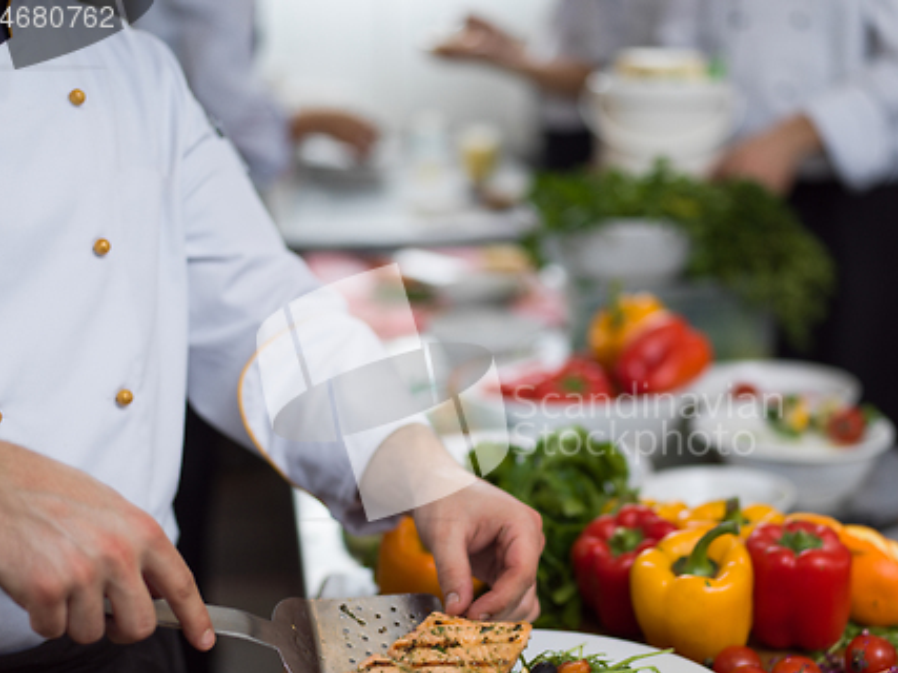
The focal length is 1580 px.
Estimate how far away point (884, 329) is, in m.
2.54
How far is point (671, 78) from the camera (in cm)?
211.9
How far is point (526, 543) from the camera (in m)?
1.16
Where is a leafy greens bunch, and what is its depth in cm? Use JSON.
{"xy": [713, 228], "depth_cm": 203.9}
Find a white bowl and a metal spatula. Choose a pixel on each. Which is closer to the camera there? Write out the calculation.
White bowl: at (806, 461), depth ≈ 159.1 cm
Metal spatula: at (320, 629), depth ≈ 111.4 cm
Compare the depths: 111.4 < 159.1
Closer: metal spatula
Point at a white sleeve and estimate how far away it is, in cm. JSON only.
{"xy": [238, 312], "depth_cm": 127.4}
